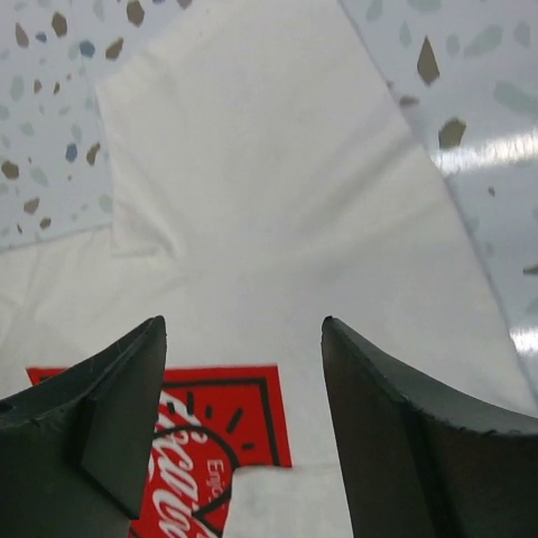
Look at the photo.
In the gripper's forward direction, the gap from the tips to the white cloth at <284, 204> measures 15 centimetres.
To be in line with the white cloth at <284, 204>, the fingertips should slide 3 centimetres to the right.
